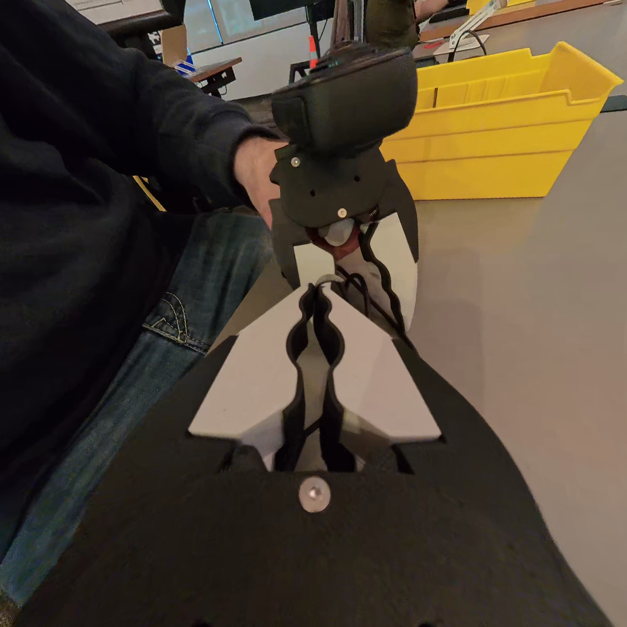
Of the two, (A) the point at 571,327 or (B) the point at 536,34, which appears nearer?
(A) the point at 571,327

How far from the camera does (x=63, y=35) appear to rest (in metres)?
0.227

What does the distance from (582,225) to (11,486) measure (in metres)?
0.569

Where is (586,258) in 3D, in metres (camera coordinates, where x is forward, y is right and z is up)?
(0.235, 0.244, 0.049)

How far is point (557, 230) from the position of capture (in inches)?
10.41

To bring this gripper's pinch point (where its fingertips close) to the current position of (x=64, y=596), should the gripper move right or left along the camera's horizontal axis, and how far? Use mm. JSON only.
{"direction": "left", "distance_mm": 39}

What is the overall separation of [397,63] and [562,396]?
0.205 m

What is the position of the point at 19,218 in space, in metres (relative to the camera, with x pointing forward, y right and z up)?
(0.202, -0.226, 0.073)

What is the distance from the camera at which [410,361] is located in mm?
85

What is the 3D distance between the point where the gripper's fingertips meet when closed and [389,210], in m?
0.083

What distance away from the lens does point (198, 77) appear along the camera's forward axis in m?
2.192

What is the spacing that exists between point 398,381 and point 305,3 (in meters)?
3.967

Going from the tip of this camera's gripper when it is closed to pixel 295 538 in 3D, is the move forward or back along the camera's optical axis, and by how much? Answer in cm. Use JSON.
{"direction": "back", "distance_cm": 10.8}

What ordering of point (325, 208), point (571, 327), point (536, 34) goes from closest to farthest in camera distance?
1. point (325, 208)
2. point (571, 327)
3. point (536, 34)

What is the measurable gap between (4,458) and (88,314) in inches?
4.80

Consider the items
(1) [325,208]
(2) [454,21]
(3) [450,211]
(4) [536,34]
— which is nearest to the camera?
(1) [325,208]

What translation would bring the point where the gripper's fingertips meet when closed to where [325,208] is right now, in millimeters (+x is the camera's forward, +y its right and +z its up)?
(21, 8, 55)

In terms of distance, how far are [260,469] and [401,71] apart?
0.409ft

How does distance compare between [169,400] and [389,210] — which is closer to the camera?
[169,400]

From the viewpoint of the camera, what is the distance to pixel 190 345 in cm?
28.9

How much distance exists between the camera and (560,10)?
3.456 feet

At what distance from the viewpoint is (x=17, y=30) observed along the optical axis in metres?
0.212

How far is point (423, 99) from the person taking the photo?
1.347 feet

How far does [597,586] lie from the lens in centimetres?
11.6

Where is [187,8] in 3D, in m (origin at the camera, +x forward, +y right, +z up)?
(3.768, -1.803, 4.376)

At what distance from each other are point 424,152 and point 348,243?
0.604ft

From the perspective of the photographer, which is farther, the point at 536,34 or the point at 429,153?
the point at 536,34
